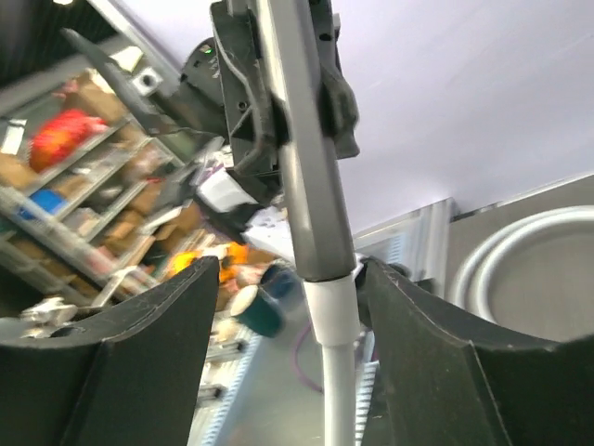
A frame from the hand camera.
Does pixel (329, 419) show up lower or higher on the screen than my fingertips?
Lower.
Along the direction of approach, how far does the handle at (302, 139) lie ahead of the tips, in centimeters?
Roughly 3.5 centimeters.
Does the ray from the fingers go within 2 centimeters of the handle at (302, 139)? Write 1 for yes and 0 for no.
0
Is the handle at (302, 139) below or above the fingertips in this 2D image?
Above.
